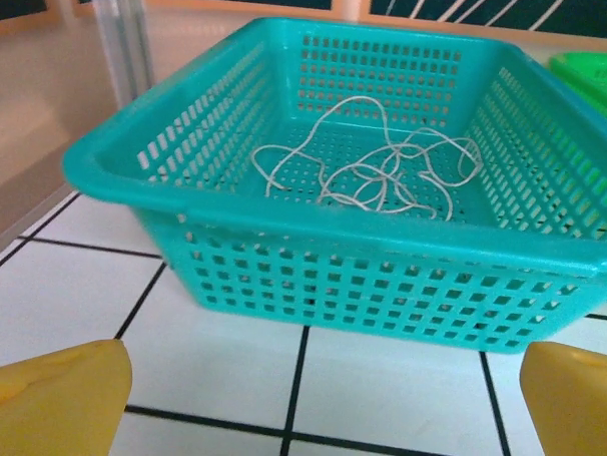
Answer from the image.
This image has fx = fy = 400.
Say whether the teal basket at (381, 277) is less than 12 cm from the pincer tips. True or false?
true
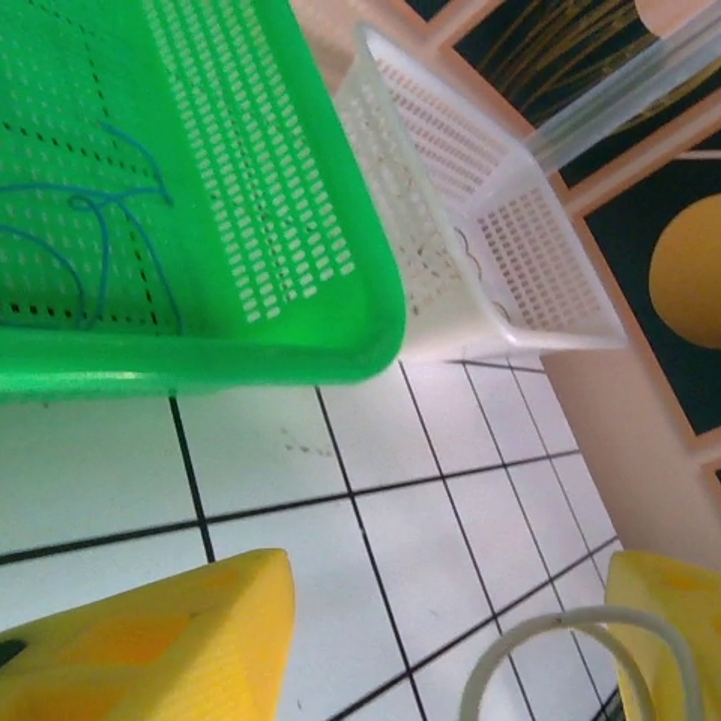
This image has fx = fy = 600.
Say whether the green basket at (187, 358) is less than 20 cm from the pincer tips. True or false?
true
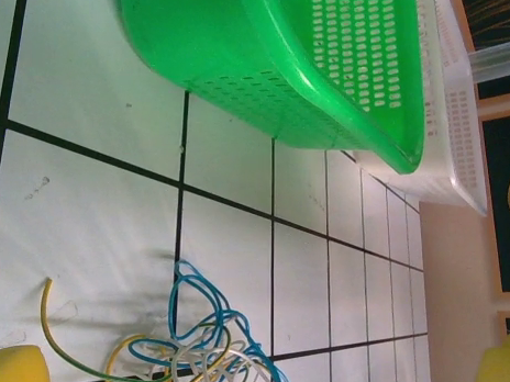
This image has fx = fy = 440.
Say whether the green basket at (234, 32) is less than 6 cm from the pincer tips. True or false?
false
